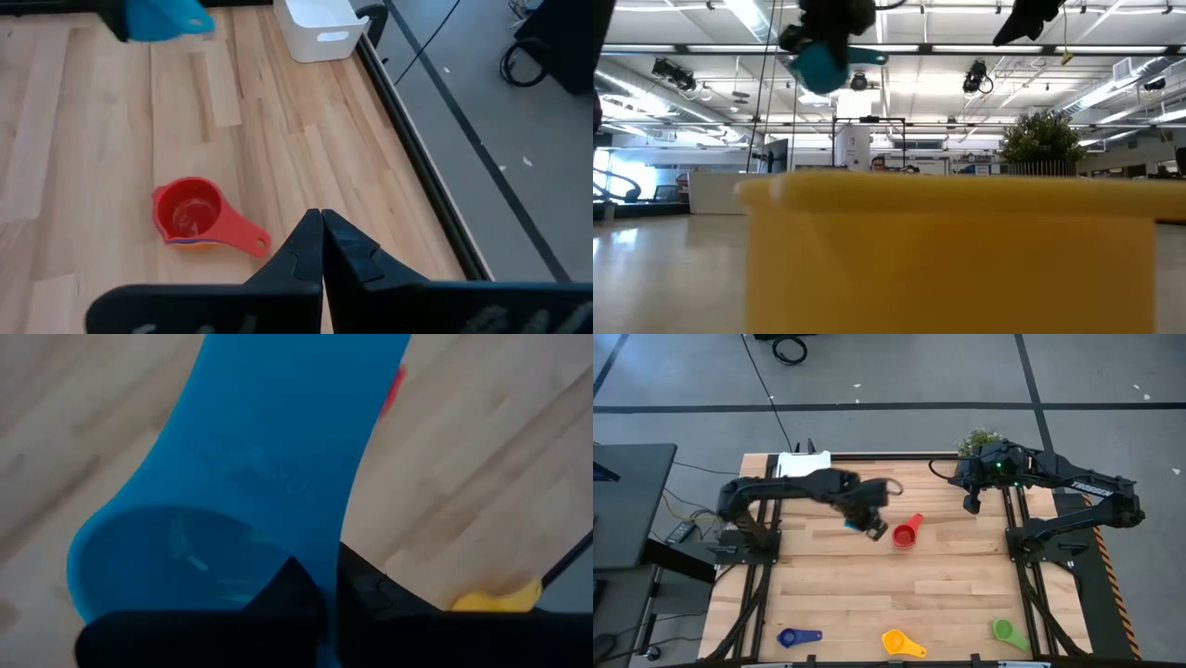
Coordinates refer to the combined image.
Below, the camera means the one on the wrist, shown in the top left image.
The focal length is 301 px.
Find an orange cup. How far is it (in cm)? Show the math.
Location: (181, 242)
Endpoints: (208, 244), (217, 186)
Span in the image = sqrt((217 - 208)^2 + (244 - 186)^2) = 59 px
Actual span: about 6.7 cm
Depth = focal length * actual span / span in the image = 301 * 6.7 / 59 = 34.2 cm
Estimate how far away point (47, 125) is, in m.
0.440
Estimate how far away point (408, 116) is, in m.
0.523
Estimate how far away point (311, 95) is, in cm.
52.9
